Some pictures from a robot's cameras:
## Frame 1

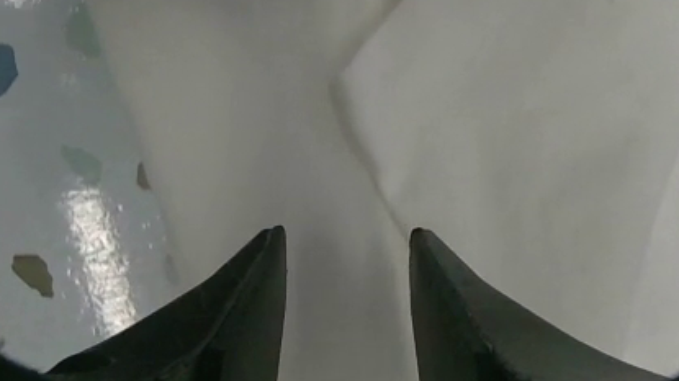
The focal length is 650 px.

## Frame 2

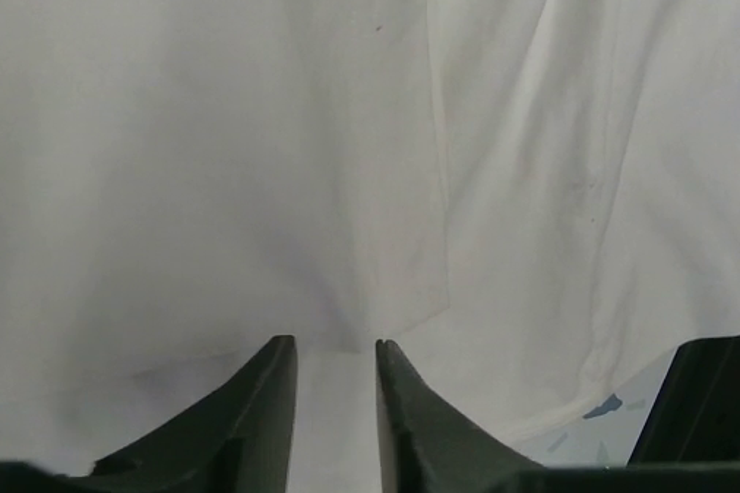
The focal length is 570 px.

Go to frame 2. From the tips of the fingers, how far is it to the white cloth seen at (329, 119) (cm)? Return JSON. {"result_cm": 6.3}
